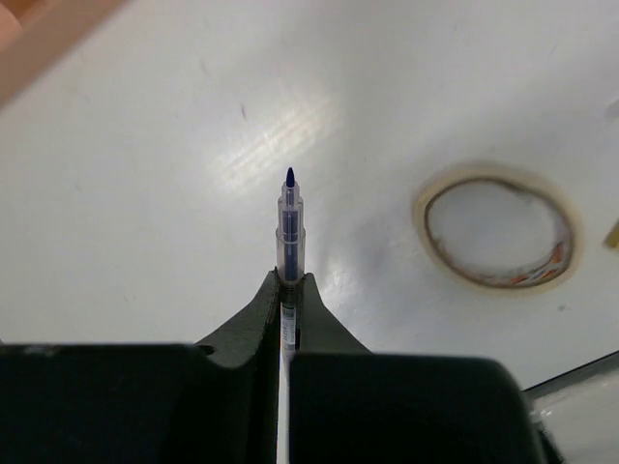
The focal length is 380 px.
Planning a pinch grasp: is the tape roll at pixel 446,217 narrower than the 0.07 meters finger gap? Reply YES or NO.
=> NO
